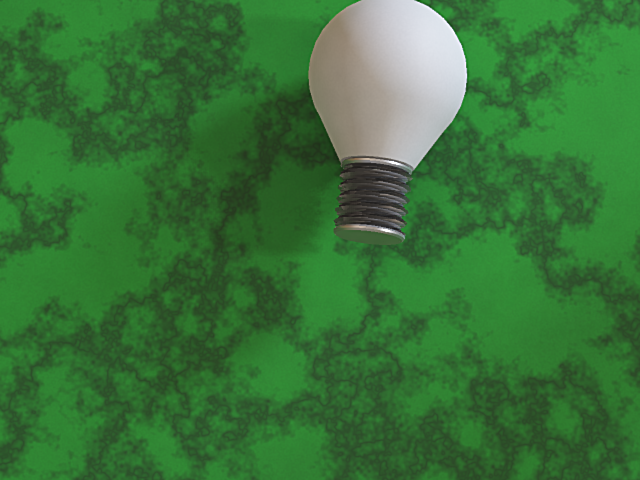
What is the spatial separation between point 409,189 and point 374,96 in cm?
3.8

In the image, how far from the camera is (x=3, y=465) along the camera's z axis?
2.129 ft

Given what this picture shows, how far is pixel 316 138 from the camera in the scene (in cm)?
67.1

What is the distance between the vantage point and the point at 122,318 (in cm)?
65.9

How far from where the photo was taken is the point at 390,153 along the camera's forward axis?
2.060 feet

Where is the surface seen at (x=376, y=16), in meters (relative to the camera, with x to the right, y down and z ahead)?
(0.019, -0.077, 0.626)

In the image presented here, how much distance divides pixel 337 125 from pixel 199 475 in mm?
134

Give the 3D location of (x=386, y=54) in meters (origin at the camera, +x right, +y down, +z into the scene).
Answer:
(0.023, -0.063, 0.620)

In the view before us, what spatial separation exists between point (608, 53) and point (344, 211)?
12.3 cm

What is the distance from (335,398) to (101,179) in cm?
11.7

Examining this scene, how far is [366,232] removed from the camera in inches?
24.71

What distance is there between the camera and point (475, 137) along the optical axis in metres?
0.672

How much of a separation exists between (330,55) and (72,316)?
0.439 feet

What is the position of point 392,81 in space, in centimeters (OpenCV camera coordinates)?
(2.5, -5.4, 61.9)

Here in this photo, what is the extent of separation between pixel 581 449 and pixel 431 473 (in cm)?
5.4

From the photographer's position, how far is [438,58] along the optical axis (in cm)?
62.5

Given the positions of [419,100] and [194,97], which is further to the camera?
[194,97]

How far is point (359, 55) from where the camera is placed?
0.621m

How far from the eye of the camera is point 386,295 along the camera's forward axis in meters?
0.661
